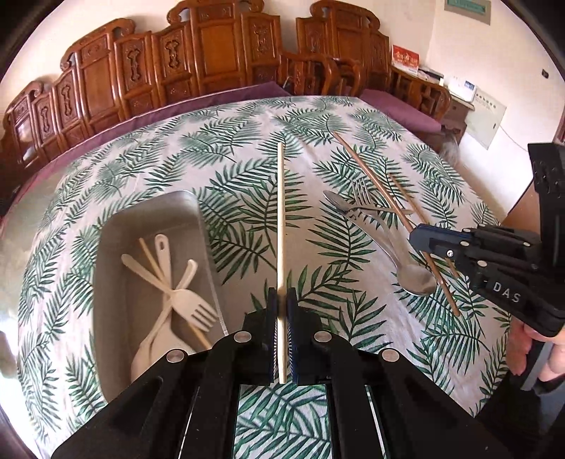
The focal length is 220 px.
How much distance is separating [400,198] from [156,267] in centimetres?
34.5

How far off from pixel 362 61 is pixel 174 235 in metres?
1.54

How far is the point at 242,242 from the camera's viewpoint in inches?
9.50

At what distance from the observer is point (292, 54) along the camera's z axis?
765mm

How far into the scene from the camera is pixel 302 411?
0.465 ft

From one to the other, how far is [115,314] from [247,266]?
15.2 centimetres

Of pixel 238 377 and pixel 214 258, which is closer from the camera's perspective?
pixel 238 377

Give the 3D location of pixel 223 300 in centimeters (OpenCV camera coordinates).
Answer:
(-5.7, 5.8, 20.1)

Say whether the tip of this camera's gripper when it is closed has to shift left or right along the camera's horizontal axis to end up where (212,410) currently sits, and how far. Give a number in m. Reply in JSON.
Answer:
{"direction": "left", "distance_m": 0.019}

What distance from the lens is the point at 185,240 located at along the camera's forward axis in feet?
0.77

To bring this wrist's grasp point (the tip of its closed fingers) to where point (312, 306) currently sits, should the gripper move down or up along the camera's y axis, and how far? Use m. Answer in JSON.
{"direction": "down", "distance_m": 0.029}

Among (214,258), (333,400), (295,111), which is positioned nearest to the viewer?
(333,400)

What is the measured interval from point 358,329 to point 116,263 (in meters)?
0.27

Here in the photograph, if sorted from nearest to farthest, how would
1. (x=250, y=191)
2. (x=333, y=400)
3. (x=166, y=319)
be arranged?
(x=333, y=400)
(x=166, y=319)
(x=250, y=191)

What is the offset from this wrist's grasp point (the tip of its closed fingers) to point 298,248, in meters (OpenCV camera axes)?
(0.018, -0.026, 0.108)

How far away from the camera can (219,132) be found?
0.40 metres

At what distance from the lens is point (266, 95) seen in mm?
847

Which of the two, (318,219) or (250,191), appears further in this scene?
(250,191)

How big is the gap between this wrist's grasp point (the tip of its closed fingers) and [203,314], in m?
0.09

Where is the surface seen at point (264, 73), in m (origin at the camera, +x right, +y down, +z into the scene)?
(-0.097, -0.926, 0.947)

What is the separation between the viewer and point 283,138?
38.1 centimetres

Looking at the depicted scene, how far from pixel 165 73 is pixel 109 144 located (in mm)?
714

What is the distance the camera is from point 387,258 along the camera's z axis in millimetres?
233

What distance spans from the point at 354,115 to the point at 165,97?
991 millimetres

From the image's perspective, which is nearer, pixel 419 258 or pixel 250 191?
pixel 419 258

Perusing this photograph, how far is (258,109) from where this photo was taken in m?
0.48

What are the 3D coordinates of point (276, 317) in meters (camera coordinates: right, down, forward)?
(-0.003, 0.036, 0.097)
